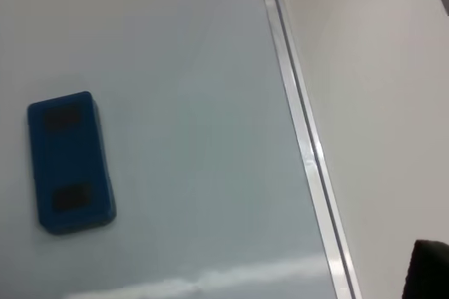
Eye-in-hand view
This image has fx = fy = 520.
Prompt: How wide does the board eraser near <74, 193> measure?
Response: 5.6 cm.

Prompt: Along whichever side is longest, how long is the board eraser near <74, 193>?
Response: 11.1 cm.

